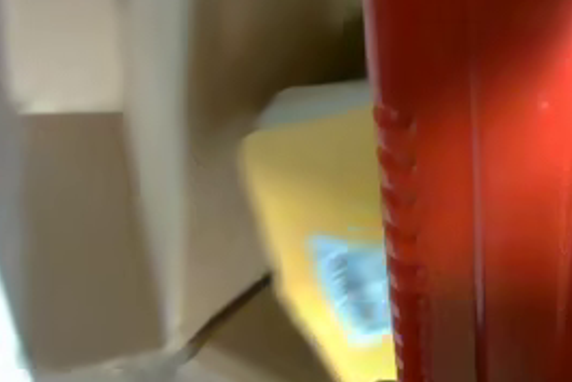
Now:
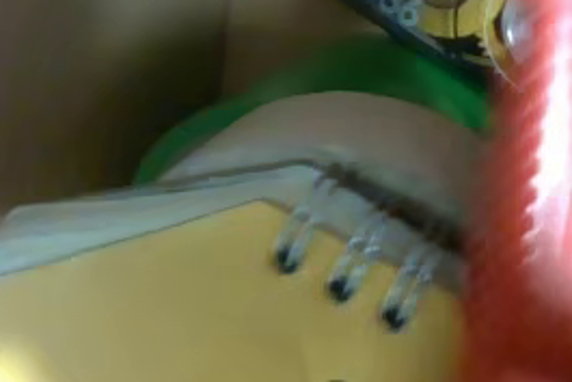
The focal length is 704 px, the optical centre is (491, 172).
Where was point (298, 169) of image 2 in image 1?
hidden
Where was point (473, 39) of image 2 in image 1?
out of view
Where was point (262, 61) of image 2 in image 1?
hidden
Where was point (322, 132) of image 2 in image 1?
hidden
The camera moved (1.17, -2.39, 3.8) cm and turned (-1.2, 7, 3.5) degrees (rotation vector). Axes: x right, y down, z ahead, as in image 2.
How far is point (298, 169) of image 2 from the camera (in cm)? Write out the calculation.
Same point in image 1: hidden, so can't triangulate
Depth by eye ≈ 10.9 cm
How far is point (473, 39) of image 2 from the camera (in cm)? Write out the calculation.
Same point in image 1: out of view, so can't triangulate
Depth by eye ≈ 16.2 cm
